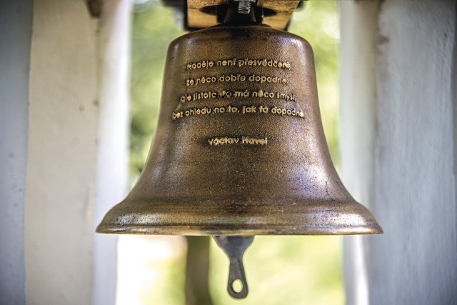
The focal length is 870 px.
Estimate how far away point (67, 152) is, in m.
0.930
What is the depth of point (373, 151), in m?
0.916
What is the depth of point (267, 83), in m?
0.729
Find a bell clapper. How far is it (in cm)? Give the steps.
Location: (235, 263)
Opposite edges: (233, 236), (239, 298)
Span in pixels = √((239 - 233)² + (298 - 236)²) = 62 px
True span ≈ 5.9 cm
Depth = focal length · true span / span in pixels = 870 · 5.9 / 62 = 82.8 cm
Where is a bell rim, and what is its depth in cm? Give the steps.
Location: (235, 231)
Opposite edges: (96, 229), (381, 231)
Span in pixels = √((381 - 96)² + (231 - 229)²) = 285 px
True span ≈ 21.5 cm
Depth = focal length · true span / span in pixels = 870 · 21.5 / 285 = 65.6 cm
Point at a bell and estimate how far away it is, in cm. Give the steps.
Location: (240, 146)
Opposite edges: (231, 294), (248, 24)
Span in pixels = √((248 - 231)² + (294 - 24)²) = 271 px
True span ≈ 22.3 cm
Depth = focal length · true span / span in pixels = 870 · 22.3 / 271 = 71.6 cm
